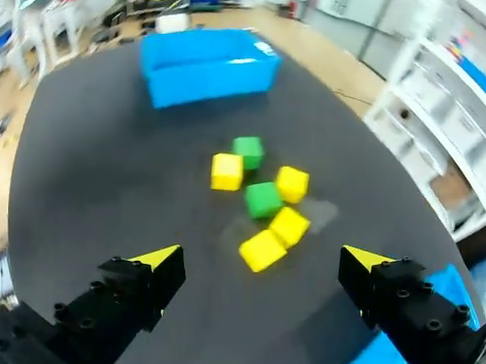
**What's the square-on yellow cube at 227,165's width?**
about 1.3 inches

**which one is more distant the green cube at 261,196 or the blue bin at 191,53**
the blue bin

